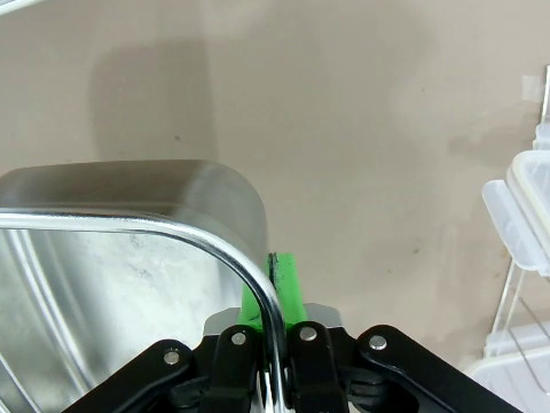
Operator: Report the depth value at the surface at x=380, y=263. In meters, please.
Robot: 0.297 m
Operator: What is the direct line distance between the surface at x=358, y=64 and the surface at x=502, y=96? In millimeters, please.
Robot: 103 mm
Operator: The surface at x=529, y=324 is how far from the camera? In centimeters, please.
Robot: 32.0 cm
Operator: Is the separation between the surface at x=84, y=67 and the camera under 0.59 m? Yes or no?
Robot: yes
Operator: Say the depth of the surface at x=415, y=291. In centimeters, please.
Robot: 30.7 cm
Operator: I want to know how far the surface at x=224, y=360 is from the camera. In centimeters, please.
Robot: 10.3 cm
